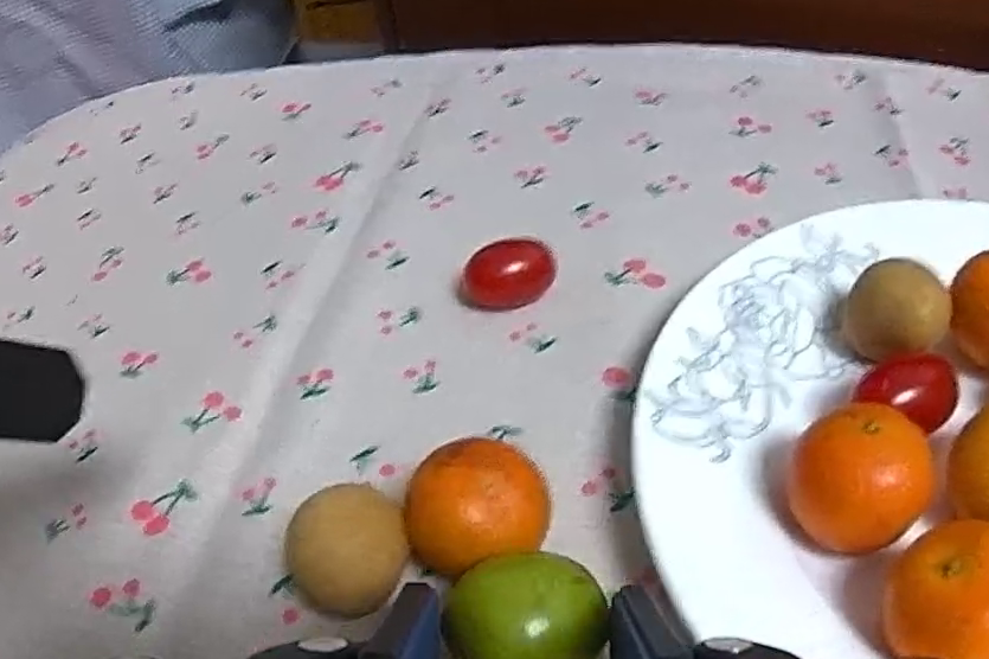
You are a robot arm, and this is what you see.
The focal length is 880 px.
Pulling the tan fruit seen at <345, 548> toward the side edge of the photo it's closest to: left or right? -> left
Should a rope on the tan fruit seen at <345, 548> be pulled leftwards to centre it in the frame? -> no
Flicking between left and right images of a stereo camera here, which would appear to jump more: the red cherry tomato seen at <508, 273> or the green fruit seen at <526, 625>? -> the green fruit
Suppose the image is a map with north at the bottom. Is the green fruit seen at <526, 625> north of the red cherry tomato seen at <508, 273>? -> yes
